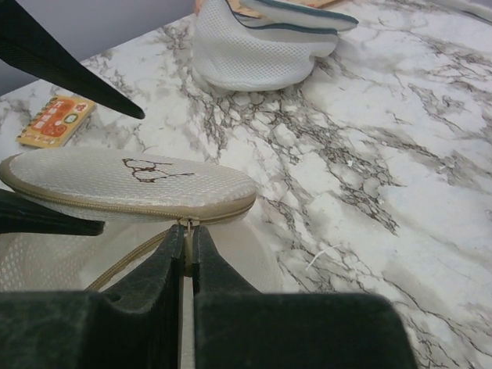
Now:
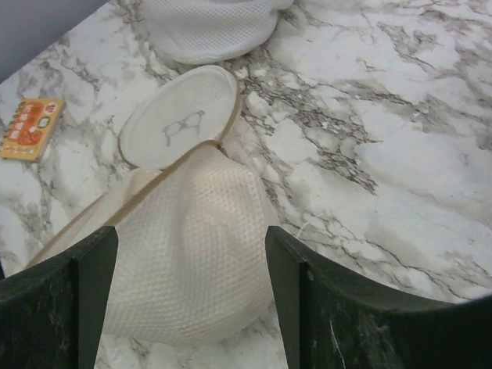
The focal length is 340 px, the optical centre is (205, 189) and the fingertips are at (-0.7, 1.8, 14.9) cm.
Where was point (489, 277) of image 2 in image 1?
out of view
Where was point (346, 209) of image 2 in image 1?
[365, 244]
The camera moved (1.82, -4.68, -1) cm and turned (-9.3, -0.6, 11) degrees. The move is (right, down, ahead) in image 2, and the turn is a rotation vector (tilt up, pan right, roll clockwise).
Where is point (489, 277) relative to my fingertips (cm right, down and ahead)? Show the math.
Match in image 1: out of view, so can't triangulate
Estimated depth ≈ 26.0 cm
Right of the camera ≈ 22.1 cm
Down from the camera ≈ 6.8 cm
From the fingertips = (right, down, depth) − fingertips = (22.1, 6.8, 26.0) − (-0.7, 1.8, 14.9) = (22.8, 5.0, 11.1) cm
If I closed now, would that point be between the fingertips? no
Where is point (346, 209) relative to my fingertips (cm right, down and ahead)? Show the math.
Match in image 1: (365, 244)
Lens distortion: small
With the camera's turn undone = (365, 244) rotated by (9.3, 0.6, -11) degrees = (371, 157)
Shift in y = 157 − 209 = -52 px
Pixels from centre = 157 − 189 = -32 px
Depth = (focal length × move down − pixels from centre × move ahead) ÷ shift = (340 × (-4.68) − (-32) × (-1)) ÷ (-52) = (-1591.2 − 32) ÷ (-52) = -1623.2 ÷ (-52) = 31.2 cm
Right of the camera ≈ 13.1 cm
Down from the camera ≈ 1.8 cm
From the fingertips = (right, down, depth) − fingertips = (13.1, 1.8, 31.2) − (-0.7, 1.8, 14.9) = (13.8, 0.0, 16.3) cm
If I closed now, would that point be between the fingertips? no
